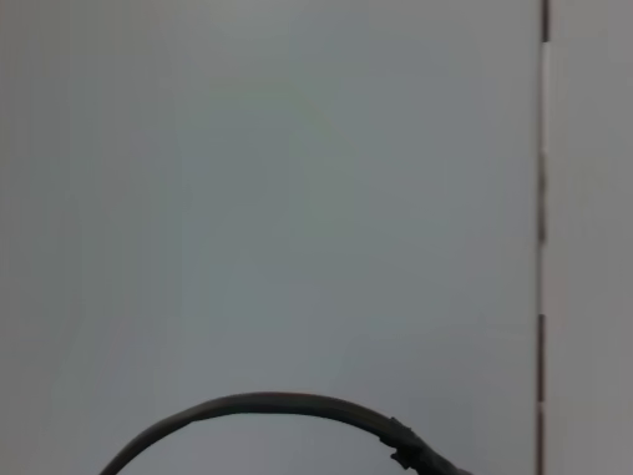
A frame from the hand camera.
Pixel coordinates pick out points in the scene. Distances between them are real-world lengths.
<question>How far are point <295, 59> and point <9, 471> from each other? Round it.</question>
<answer>35 cm</answer>
<question>camera to point <469, 65> distance pls
Round it.</question>
<answer>45 cm</answer>
<question>What is the depth value of point <416, 398>? Round it.</question>
<answer>44 cm</answer>
<question>What distance separates point <490, 188> from the camera? Round it.</question>
<answer>44 cm</answer>
<question>Depth estimate for point <295, 59>, please. Round it.</question>
<answer>48 cm</answer>
<question>Based on this photo, what's the distance between point <490, 188> and point <315, 176>? Round it.</question>
<answer>11 cm</answer>
<question>If you measured straight from point <416, 398> to point <86, 156> with a ruler, what would you get? Round it.</question>
<answer>28 cm</answer>
<question>30 cm: is point <9, 471> farther than that from the camera?</question>
<answer>Yep</answer>
